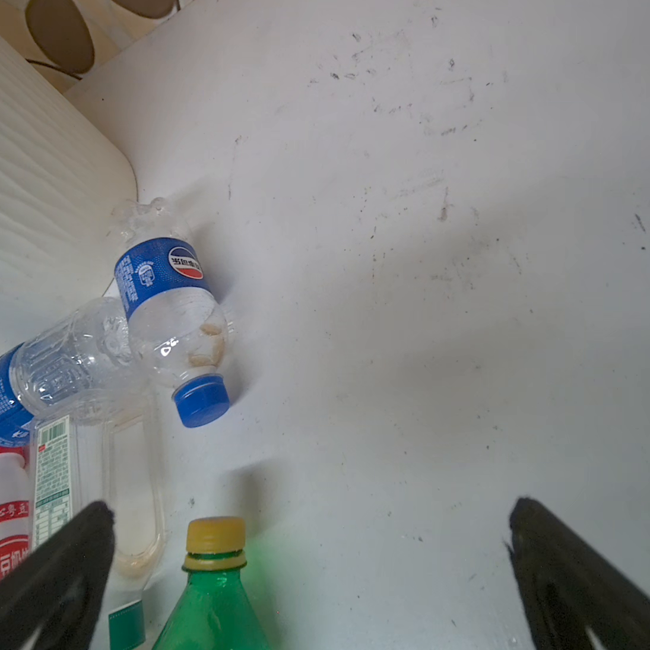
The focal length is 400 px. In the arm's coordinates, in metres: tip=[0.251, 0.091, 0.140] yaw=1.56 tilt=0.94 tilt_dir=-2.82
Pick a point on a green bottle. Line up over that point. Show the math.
Green bottle: pixel (216, 603)
Spot straight below the gripper: (413, 505)
Gap right in the picture ≈ -0.089 m
Gap up in the picture ≈ -0.040 m
Picture right, in the arm's axes = (cos(yaw), sin(yaw)) = (cos(1.56), sin(1.56)) = (0.011, 1.000)
Picture up, in the arm's axes = (-sin(yaw), cos(yaw)) = (-1.000, 0.011)
Move = gap right × picture right + gap up × picture up = -0.089 × (0.011, 1.000) + (-0.040) × (-1.000, 0.011) = (0.039, -0.089) m
Target = tip + move = (0.251, 0.091) + (0.039, -0.089) = (0.290, 0.002) m
Distance to move = √(0.039² + (-0.089)²) = 0.097 m
Lined up to begin with (within 0.02 m)? 0.097 ≥ 0.02, so no
